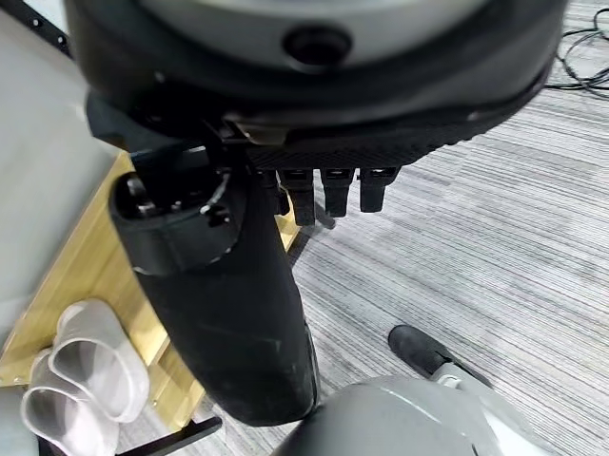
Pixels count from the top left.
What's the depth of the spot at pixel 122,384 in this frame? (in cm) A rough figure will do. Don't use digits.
forty centimetres

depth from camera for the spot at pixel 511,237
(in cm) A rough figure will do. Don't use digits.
fifty-seven centimetres

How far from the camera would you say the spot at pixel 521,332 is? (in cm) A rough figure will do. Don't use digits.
fifty-two centimetres

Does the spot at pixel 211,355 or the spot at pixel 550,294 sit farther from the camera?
the spot at pixel 550,294

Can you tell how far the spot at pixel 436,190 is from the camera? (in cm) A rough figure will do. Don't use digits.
sixty-four centimetres

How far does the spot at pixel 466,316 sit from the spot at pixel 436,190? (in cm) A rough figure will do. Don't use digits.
twenty-seven centimetres

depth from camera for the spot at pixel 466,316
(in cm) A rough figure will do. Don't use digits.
fifty-five centimetres

